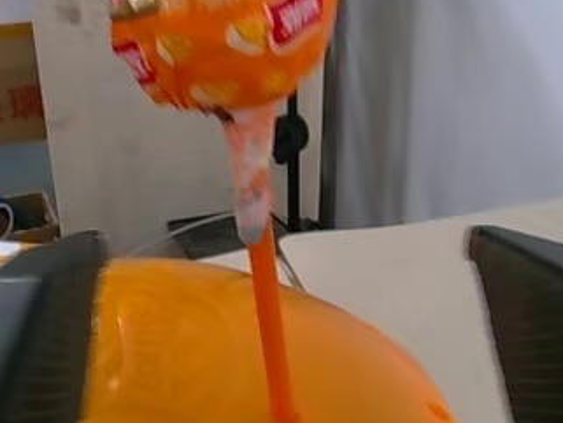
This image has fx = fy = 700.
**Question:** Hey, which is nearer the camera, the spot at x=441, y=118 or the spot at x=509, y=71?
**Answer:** the spot at x=509, y=71

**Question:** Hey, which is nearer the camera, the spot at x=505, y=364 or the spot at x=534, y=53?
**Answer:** the spot at x=505, y=364

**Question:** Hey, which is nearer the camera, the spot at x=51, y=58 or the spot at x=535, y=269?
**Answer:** the spot at x=535, y=269

